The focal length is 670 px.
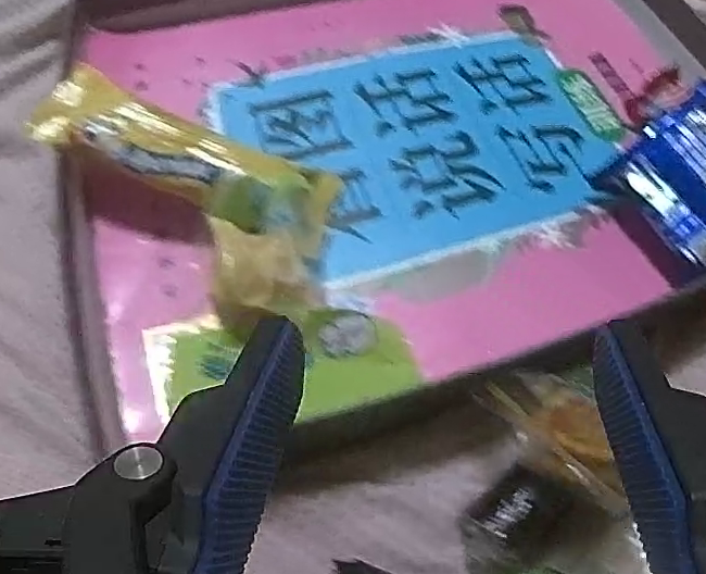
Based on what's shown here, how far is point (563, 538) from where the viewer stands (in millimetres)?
185

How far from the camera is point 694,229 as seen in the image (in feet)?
0.748

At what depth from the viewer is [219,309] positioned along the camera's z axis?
22.3 centimetres

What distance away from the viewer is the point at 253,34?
31.2 centimetres

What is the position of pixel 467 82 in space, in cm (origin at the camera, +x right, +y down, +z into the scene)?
(5.2, -9.4, 29.7)

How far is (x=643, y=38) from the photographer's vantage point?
0.317m

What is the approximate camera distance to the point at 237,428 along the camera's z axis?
0.093 m

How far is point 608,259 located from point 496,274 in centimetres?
4.7

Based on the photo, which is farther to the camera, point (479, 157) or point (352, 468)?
point (479, 157)

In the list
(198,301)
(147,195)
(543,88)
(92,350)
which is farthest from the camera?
(543,88)

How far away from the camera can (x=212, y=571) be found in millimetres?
76

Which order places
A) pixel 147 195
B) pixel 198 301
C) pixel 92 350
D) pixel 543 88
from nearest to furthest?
pixel 92 350 → pixel 198 301 → pixel 147 195 → pixel 543 88

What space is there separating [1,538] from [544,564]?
0.152 meters

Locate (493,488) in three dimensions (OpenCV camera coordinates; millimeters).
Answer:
(42, 64, 201)

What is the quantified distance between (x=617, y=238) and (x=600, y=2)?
16.2 centimetres

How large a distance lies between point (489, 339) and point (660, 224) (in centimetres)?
8.0

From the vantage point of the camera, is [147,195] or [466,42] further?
[466,42]

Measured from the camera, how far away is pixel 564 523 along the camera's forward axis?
0.615ft

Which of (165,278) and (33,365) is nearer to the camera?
(33,365)

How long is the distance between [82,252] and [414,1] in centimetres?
21.5

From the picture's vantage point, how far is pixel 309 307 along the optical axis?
0.221 metres

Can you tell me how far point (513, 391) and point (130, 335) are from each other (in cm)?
13.0

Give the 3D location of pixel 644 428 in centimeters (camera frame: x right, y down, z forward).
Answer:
(4.0, 2.1, 8.6)
